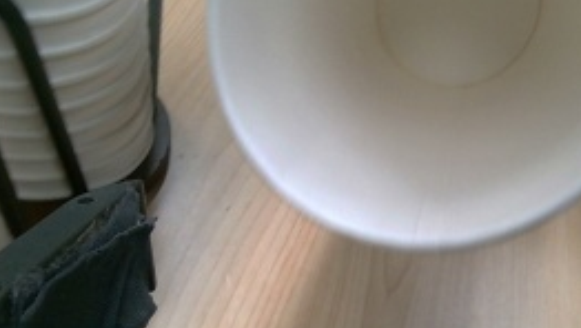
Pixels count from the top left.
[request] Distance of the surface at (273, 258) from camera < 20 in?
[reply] Yep.
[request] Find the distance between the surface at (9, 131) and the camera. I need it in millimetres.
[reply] 190 mm.
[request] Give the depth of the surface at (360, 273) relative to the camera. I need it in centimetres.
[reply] 24.8 cm.
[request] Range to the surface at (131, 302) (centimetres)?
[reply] 8.1 cm.
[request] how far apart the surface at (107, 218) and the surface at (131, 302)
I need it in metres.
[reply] 0.015 m.
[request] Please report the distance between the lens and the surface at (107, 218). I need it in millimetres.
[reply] 79 mm.
